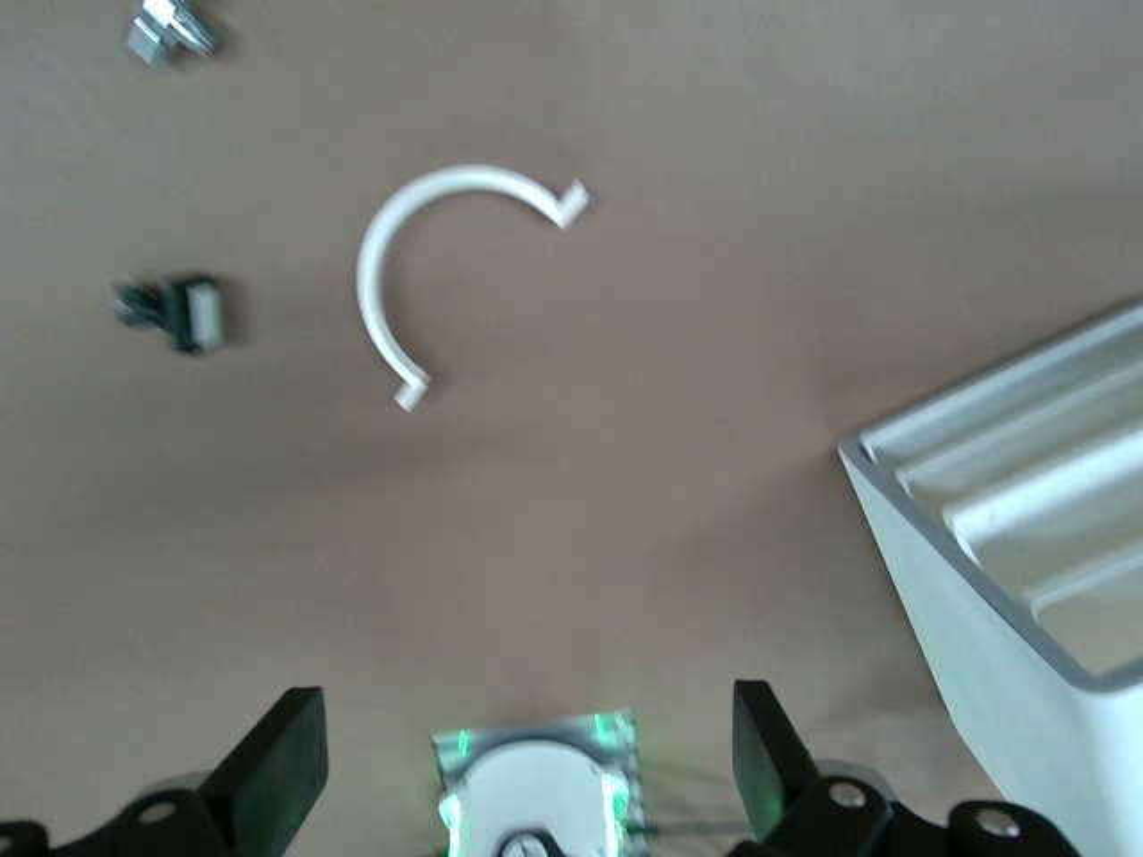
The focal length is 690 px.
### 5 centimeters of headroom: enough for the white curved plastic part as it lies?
yes

